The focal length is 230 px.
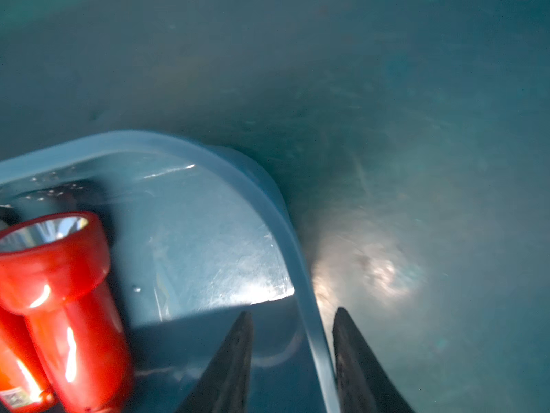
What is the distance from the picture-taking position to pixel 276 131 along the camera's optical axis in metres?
0.125

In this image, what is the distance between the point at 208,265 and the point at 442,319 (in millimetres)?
154

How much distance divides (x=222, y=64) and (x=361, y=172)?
0.297ft

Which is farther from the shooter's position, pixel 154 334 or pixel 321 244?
pixel 154 334

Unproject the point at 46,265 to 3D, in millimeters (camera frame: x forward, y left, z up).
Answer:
(114, 107, -26)

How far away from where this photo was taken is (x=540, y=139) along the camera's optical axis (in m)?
0.112

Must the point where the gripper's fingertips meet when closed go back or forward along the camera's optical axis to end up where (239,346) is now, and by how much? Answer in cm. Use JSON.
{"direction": "back", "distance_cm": 2.0}

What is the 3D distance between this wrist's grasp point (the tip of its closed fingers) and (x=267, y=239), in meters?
0.052

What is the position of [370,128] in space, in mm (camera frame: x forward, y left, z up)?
(119, -50, 39)

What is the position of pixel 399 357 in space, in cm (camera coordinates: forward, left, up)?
(16.1, -8.7, -9.8)

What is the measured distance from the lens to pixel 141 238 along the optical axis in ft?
0.477

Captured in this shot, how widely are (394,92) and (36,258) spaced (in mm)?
187

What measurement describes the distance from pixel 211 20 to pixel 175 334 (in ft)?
0.576

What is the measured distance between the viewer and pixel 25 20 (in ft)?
0.404

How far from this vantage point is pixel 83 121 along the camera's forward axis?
13.4 cm

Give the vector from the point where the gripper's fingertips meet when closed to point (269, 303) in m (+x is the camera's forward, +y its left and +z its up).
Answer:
(0.052, 0.008, -0.009)

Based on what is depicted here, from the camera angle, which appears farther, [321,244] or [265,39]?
[321,244]

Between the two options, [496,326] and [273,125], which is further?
[496,326]

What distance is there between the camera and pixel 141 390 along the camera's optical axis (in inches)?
6.35

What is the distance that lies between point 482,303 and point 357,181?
111mm

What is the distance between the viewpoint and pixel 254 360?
157mm

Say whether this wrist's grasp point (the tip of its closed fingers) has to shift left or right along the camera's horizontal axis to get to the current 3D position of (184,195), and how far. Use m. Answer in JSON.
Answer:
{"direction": "left", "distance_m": 0.057}

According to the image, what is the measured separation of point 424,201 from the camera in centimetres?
12.7

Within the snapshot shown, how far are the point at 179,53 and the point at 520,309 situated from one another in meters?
0.246

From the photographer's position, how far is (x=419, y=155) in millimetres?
121
